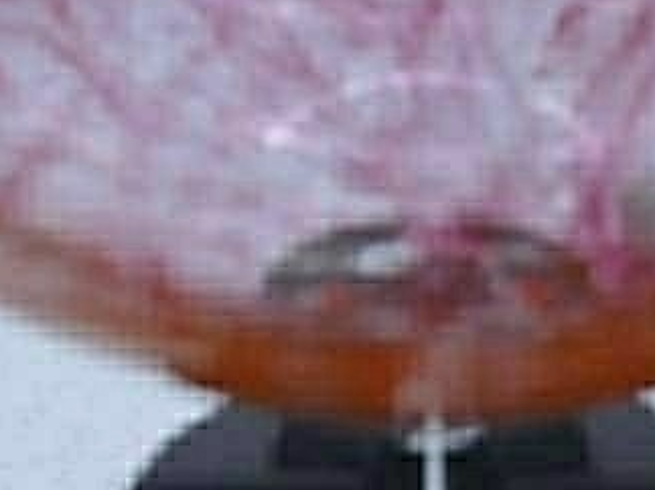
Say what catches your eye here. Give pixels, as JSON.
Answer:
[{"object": "pink bowl", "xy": [410, 86]}]

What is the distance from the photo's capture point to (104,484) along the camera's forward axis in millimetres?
360

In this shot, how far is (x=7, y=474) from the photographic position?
1.192ft

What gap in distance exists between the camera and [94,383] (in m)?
0.402

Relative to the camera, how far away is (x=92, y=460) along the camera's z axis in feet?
1.210

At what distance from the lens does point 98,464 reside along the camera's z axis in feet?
1.207

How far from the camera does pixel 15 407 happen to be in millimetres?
390

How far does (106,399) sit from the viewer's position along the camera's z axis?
1.293 ft

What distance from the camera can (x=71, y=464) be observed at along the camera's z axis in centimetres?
36.8
